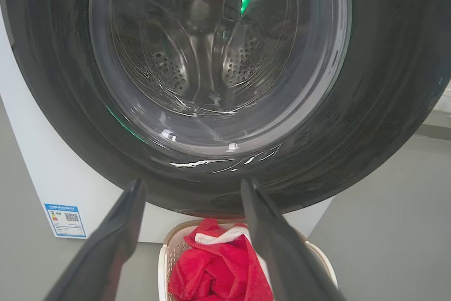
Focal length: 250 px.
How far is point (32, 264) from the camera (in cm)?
51.0
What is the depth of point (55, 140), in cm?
39.1
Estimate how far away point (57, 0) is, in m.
0.266
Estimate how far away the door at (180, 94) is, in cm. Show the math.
Real size ≈ 46.1 cm
Opposite edges: (32, 94), (441, 94)
Size in pixels = 441 − 32 = 409 px
Distance = focal length × real size ÷ size in pixels = 250 × 46.1 ÷ 409 = 28.2 cm
